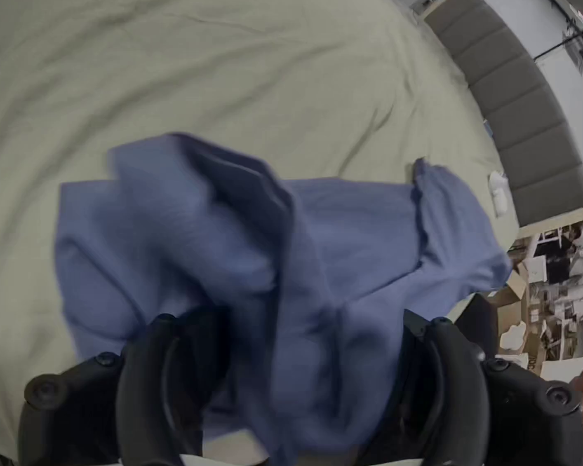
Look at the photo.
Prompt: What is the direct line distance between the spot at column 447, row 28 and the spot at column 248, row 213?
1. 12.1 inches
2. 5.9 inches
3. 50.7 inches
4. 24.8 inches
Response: 3. 50.7 inches

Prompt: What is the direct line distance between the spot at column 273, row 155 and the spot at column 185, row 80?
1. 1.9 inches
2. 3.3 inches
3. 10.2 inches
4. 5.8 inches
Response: 2. 3.3 inches

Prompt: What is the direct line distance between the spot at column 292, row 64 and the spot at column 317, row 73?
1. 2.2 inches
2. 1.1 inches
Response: 2. 1.1 inches

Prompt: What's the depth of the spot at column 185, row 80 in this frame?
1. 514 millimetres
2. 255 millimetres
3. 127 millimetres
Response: 3. 127 millimetres

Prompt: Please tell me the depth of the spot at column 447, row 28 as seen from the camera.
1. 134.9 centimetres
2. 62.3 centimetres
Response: 2. 62.3 centimetres

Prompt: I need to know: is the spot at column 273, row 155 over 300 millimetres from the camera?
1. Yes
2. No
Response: 2. No

